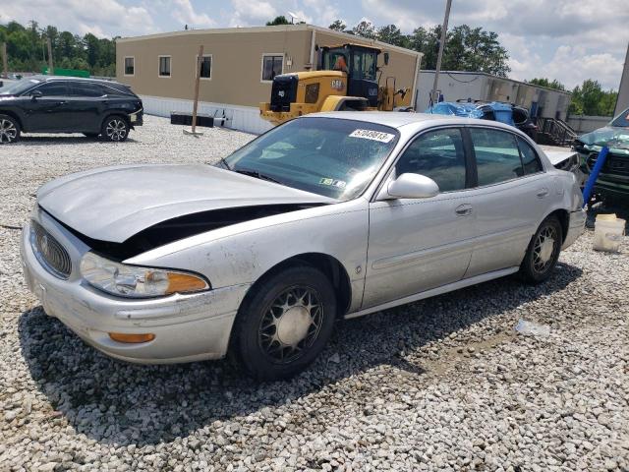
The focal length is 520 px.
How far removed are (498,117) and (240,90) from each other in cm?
1190

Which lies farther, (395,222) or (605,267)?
(605,267)

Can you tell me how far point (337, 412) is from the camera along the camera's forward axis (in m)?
2.82

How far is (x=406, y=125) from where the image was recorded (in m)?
3.69

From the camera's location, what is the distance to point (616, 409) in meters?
3.06

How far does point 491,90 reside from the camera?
1320 inches

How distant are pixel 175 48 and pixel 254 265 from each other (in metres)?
27.4

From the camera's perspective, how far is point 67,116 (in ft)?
41.6

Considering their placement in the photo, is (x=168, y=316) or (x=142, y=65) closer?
(x=168, y=316)

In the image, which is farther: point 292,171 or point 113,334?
point 292,171

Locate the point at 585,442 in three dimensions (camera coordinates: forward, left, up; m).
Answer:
(2.73, -1.43, -1.09)

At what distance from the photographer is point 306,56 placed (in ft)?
68.0

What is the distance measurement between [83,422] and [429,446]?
1.72 m

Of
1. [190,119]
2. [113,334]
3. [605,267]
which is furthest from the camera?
[190,119]

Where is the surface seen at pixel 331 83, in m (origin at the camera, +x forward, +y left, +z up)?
(15.65, -0.52, 4.62)

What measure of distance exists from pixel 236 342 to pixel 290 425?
0.52 metres

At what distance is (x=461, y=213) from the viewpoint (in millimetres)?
3789

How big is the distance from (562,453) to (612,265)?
407 centimetres

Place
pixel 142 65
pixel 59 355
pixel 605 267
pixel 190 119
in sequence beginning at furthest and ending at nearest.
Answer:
pixel 142 65 > pixel 190 119 > pixel 605 267 > pixel 59 355

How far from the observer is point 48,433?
2461 mm

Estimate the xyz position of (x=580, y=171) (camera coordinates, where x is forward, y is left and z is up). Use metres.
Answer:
(8.43, -4.33, 1.05)

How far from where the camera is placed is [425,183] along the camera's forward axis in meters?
3.18

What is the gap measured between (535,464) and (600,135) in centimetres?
755
